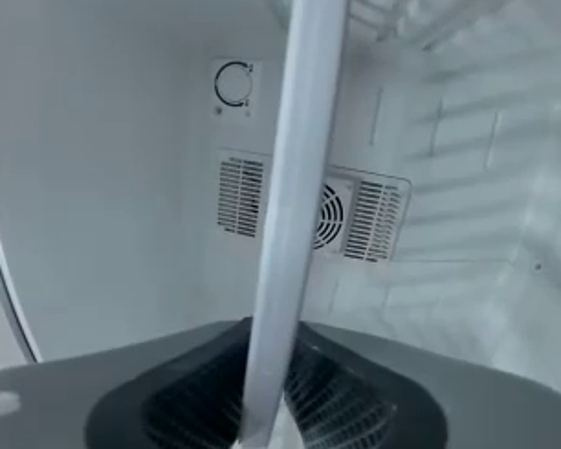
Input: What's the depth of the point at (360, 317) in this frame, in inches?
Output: about 12.5 in
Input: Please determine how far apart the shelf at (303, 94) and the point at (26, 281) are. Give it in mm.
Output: about 184 mm
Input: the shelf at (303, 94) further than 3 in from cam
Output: no
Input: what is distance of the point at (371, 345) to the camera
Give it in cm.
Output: about 8.9 cm
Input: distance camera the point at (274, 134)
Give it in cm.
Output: about 25.5 cm
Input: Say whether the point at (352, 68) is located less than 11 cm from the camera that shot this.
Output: no
